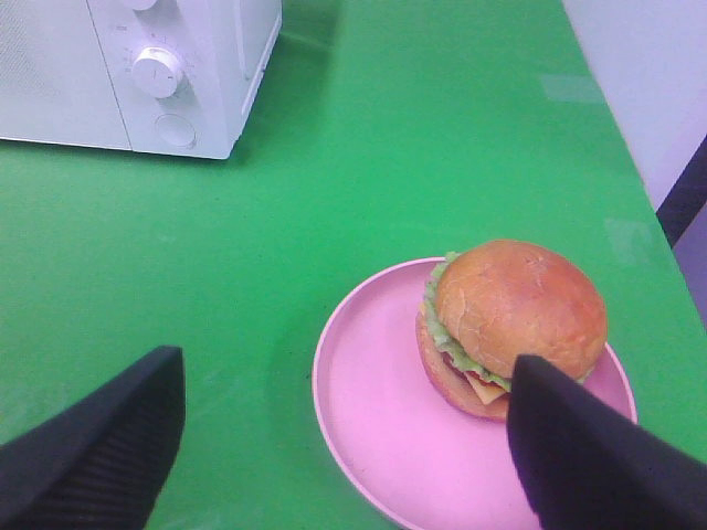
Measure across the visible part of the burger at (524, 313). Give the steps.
Actual span ~ 11.9 cm
Edge pixels: (423, 363), (591, 281)
Span in the image = sqrt((591 - 423)**2 + (363 - 281)**2) = 187 px
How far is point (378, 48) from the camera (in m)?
0.689
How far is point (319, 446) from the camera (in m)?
0.359
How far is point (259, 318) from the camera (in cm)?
42.1
